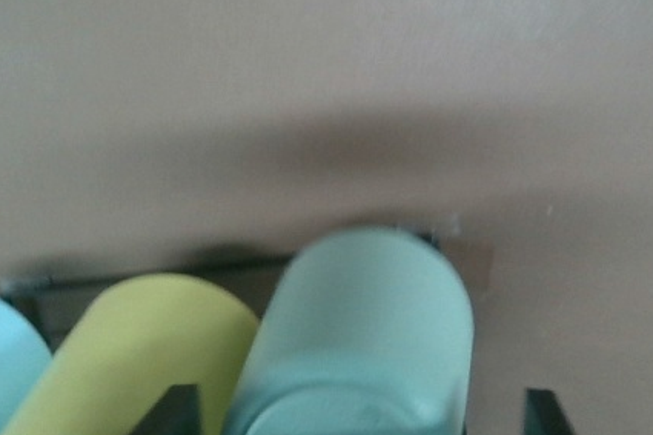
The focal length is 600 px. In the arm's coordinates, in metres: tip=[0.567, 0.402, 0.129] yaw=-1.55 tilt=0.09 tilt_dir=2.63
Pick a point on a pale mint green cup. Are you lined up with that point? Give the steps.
Pale mint green cup: pixel (358, 420)
Spot straight below the gripper: (367, 406)
Offset right in the picture ~ 0.000 m
Offset up in the picture ~ 0.008 m (measured parallel to the ground, though from here the point appears below the landing spot)
Picture right, in the arm's axes = (cos(yaw), sin(yaw)) = (cos(-1.55), sin(-1.55)) = (0.021, -1.000)
Picture up, in the arm's axes = (-sin(yaw), cos(yaw)) = (1.000, 0.021)
Move = offset right * picture right + offset up * picture up = 0.000 * (0.021, -1.000) + 0.008 * (1.000, 0.021) = (0.008, 0.000) m
Goal = tip + move = (0.567, 0.402) + (0.008, 0.000) = (0.575, 0.402) m
Length of the move = sqrt(0.008**2 + 0.000**2) = 0.008 m
Lined up (within 0.02 m)? 0.008 < 0.02, so yes
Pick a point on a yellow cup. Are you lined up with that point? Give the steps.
Yellow cup: pixel (112, 380)
Spot straight below the gripper: (367, 406)
Offset right in the picture ~ -0.075 m
Offset up in the picture ~ 0.004 m
Picture right, in the arm's axes = (cos(yaw), sin(yaw)) = (cos(-1.55), sin(-1.55)) = (0.021, -1.000)
Picture up, in the arm's axes = (-sin(yaw), cos(yaw)) = (1.000, 0.021)
Move = offset right * picture right + offset up * picture up = -0.075 * (0.021, -1.000) + 0.004 * (1.000, 0.021) = (0.002, 0.075) m
Goal = tip + move = (0.567, 0.402) + (0.002, 0.075) = (0.569, 0.477) m
Length of the move = sqrt(0.002**2 + 0.075**2) = 0.075 m
Lined up (within 0.02 m)? 0.075 >= 0.02, so no
